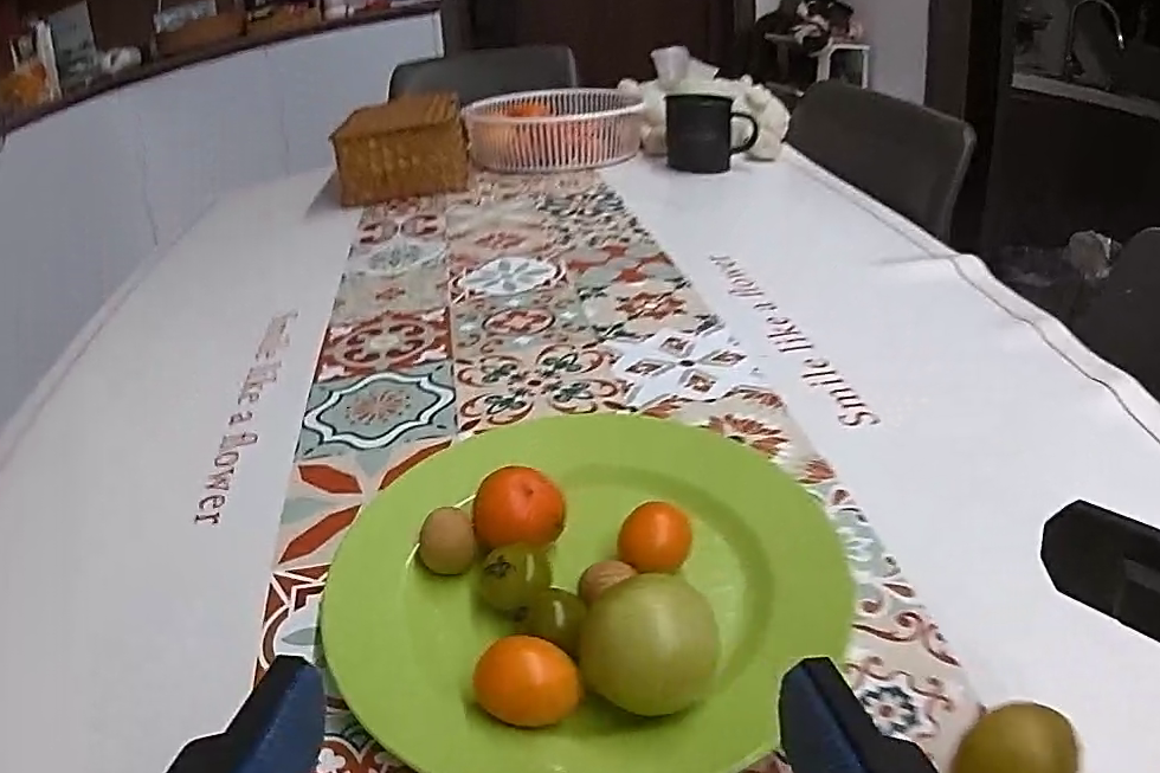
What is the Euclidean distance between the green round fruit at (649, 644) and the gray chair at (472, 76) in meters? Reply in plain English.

Just about 1.300 meters.

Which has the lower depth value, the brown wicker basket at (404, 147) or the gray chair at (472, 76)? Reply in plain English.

The brown wicker basket.

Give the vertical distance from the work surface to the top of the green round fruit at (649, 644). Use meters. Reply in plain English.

Its top is 0.053 meters up.

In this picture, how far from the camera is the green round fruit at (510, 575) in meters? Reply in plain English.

Somewhere near 0.285 meters.

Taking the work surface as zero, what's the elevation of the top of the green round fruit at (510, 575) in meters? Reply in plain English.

Its top is 0.032 meters up.

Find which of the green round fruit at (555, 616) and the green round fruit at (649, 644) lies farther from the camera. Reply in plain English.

The green round fruit at (555, 616), by depth.

